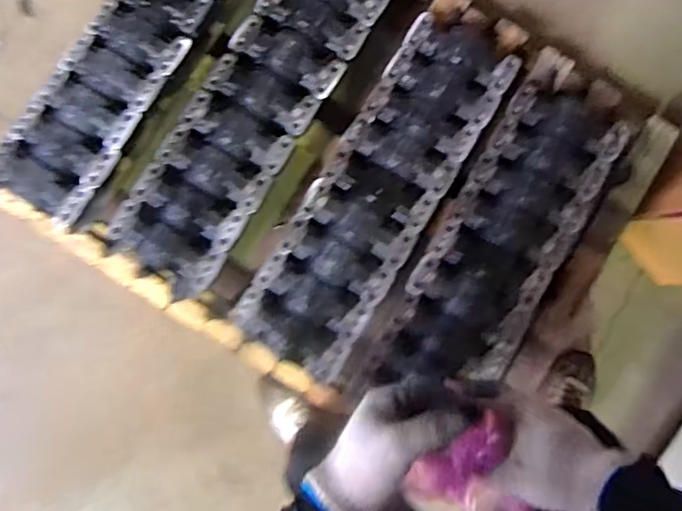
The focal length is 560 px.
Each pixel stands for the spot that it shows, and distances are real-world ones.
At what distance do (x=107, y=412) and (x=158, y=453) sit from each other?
14.6 centimetres

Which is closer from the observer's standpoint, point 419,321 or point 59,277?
point 419,321

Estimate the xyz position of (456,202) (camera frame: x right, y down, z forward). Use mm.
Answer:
(231, -113, 1161)

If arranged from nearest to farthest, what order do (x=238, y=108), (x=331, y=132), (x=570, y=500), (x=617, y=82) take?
(x=570, y=500) → (x=238, y=108) → (x=331, y=132) → (x=617, y=82)

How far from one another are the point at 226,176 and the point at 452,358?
0.542 m

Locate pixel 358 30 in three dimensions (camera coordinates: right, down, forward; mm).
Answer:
(32, -445, 1068)

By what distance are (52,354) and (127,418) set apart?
0.222 metres

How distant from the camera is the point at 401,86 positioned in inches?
44.44

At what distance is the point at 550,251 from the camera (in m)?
1.124

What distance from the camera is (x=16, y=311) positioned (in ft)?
4.142

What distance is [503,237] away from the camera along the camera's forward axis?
1111mm

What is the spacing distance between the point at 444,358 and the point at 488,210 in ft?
0.984

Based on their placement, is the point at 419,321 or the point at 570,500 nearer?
the point at 570,500

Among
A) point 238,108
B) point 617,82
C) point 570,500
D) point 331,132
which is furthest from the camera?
point 617,82

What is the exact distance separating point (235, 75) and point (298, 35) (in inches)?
6.10

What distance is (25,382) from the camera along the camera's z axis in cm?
123.6

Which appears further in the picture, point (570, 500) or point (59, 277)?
point (59, 277)

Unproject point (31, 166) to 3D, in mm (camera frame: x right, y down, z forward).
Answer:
(-574, -166, 984)

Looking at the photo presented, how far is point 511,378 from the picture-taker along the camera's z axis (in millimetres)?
1229

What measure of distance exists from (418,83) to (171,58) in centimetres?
49.3

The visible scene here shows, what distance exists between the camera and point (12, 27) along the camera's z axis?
1230 millimetres

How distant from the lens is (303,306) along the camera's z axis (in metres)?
1.076

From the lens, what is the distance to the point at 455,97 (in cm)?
108.4
